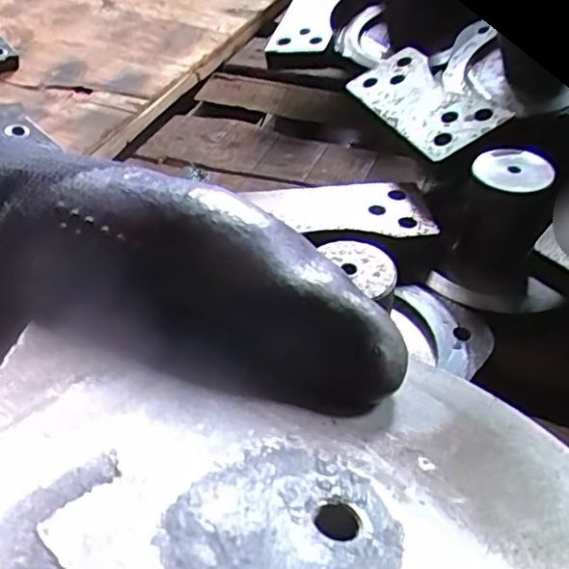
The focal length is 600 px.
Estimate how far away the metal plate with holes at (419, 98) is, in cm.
44.2
